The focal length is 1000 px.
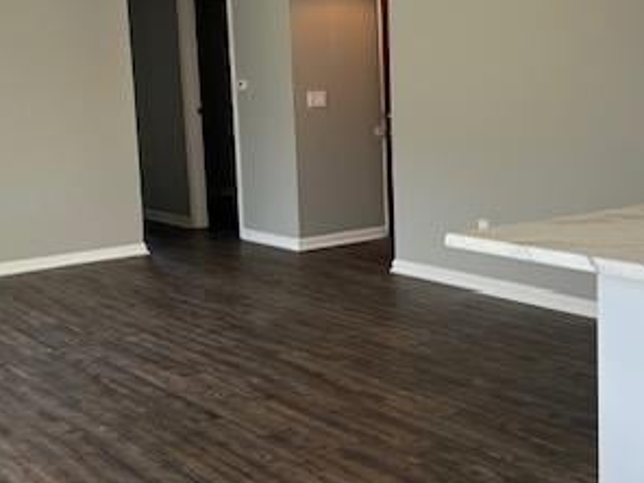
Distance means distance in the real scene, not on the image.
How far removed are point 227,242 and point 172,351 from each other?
125 inches

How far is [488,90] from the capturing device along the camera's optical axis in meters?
5.80

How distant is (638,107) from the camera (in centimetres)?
493

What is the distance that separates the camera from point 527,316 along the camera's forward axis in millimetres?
5433

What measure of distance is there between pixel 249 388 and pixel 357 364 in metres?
0.56

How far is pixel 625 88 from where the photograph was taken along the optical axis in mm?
4981

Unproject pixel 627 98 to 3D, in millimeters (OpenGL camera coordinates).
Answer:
(1553, 724, -4982)

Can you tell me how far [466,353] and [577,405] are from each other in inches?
34.0

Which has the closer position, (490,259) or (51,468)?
(51,468)

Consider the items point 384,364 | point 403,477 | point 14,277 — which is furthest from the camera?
point 14,277

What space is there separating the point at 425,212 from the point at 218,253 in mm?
2061

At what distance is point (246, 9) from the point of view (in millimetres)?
7855

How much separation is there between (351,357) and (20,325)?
2105 mm

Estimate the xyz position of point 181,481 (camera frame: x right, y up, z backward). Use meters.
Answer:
(-0.48, -0.83, -3.52)

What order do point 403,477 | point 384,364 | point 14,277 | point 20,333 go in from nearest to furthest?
point 403,477
point 384,364
point 20,333
point 14,277

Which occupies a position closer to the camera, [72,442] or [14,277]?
[72,442]

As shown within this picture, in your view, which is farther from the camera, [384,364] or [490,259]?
[490,259]

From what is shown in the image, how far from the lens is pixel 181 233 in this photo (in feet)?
29.0

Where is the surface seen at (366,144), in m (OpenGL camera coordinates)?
(0.36, 0.77, -7.95)

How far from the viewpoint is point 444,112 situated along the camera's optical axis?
614 cm

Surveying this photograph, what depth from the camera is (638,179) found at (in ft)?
16.3

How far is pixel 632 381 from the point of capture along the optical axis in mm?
2780

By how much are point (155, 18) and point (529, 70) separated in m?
4.62
